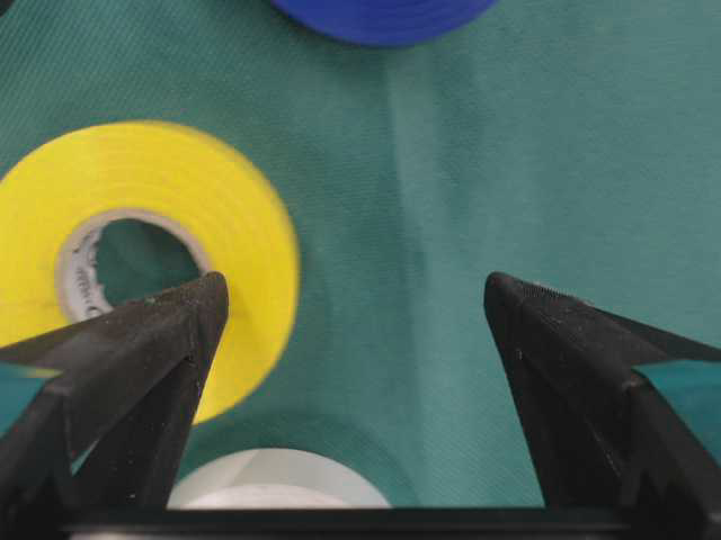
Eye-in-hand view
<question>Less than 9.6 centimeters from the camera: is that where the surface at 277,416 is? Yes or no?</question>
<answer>no</answer>
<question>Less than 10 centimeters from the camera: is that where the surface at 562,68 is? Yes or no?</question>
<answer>no</answer>
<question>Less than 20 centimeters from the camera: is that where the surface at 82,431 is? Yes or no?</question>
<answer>yes</answer>
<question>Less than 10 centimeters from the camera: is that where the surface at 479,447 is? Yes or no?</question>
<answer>no</answer>
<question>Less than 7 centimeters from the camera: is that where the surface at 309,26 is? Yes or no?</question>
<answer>no</answer>
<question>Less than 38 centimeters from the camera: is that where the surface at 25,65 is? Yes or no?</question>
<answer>yes</answer>
